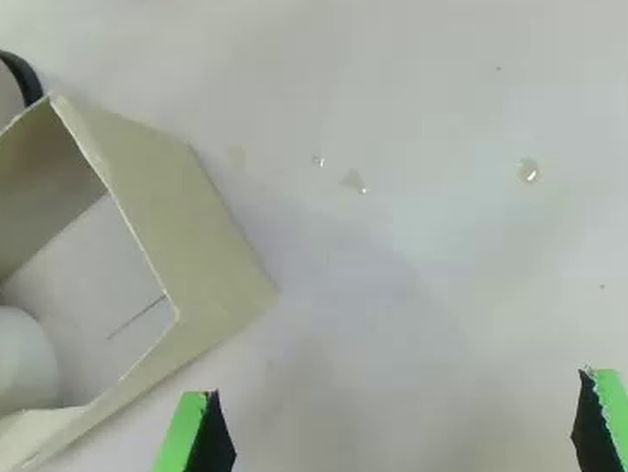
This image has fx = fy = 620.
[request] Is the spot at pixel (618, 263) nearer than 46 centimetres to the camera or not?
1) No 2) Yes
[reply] 2)
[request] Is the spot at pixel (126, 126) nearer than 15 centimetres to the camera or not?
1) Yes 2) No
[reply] 2)
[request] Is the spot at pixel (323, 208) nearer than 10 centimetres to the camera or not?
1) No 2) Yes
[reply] 1)
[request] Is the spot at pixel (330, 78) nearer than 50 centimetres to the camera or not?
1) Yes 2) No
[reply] 1)
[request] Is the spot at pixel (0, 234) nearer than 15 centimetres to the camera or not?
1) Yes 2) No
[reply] 2)
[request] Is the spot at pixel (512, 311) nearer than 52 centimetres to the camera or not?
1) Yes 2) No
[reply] 1)
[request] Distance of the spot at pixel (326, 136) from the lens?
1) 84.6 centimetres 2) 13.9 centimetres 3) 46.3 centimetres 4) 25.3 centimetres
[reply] 4)
